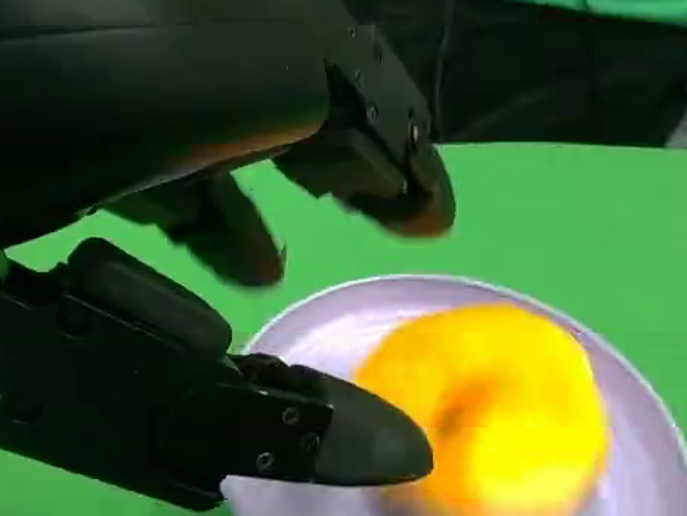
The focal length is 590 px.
<question>Determine the distance from the point at (330, 218) to the point at (588, 297). [inches]</question>
<answer>About 6.9in, straight-line.</answer>
<question>Compute the depth of the point at (588, 297) in camera coordinates. [inches]</question>
<answer>The depth is 13.8in.</answer>
<question>In this picture, how far from the camera is the point at (590, 299)? [inches]</question>
<answer>13.8in or so.</answer>
<question>Please report the distance between the lens and the point at (330, 218). [inches]</question>
<answer>16.1in or so.</answer>
<question>In this picture, how far from the camera is the point at (514, 22)? [inches]</question>
<answer>Estimated at 30.4in.</answer>
<question>Is the camera more than 7.2in away from the point at (362, 358)?</question>
<answer>yes</answer>
<question>distance the point at (362, 358) and the point at (590, 299)
[inches]</question>
<answer>I get 5.9in.</answer>
